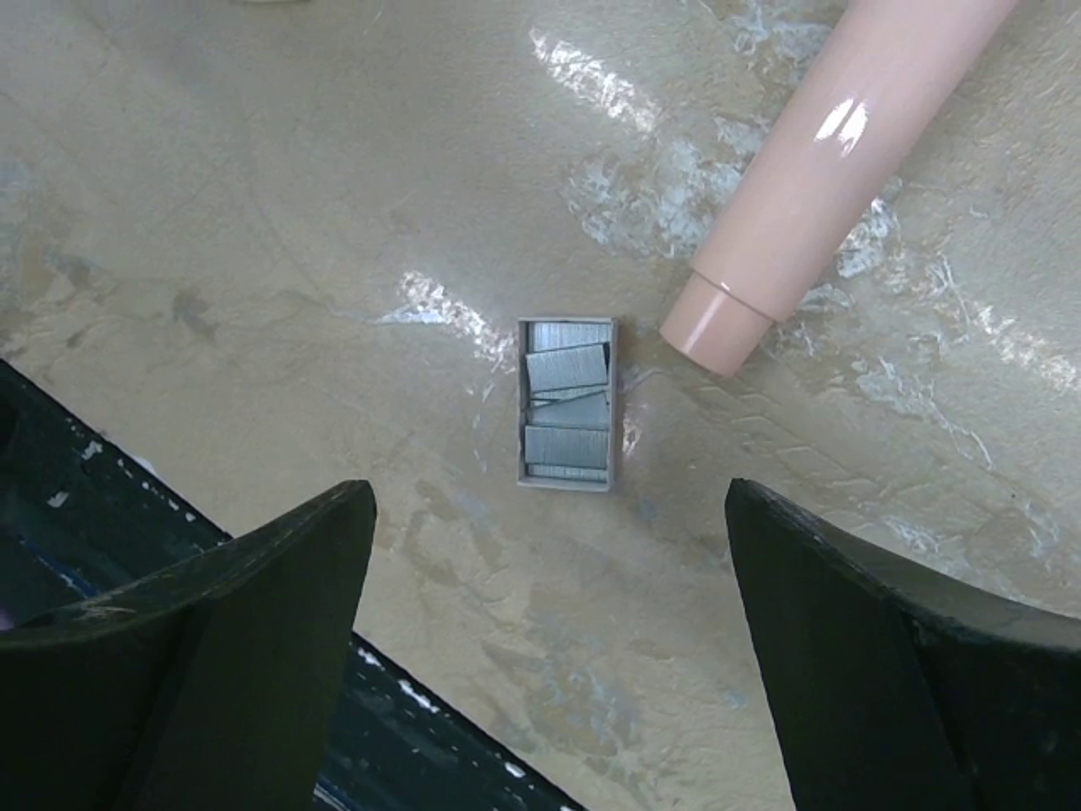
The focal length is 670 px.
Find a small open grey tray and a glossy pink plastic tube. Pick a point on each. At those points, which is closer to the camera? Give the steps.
Small open grey tray: at (563, 484), depth ≈ 20.9 cm
Glossy pink plastic tube: at (828, 169), depth ≈ 16.2 cm
Comparison: 16.2 < 20.9
Closer to the camera: glossy pink plastic tube
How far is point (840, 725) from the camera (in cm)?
9.1
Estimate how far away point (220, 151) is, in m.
0.237
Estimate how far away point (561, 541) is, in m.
0.227
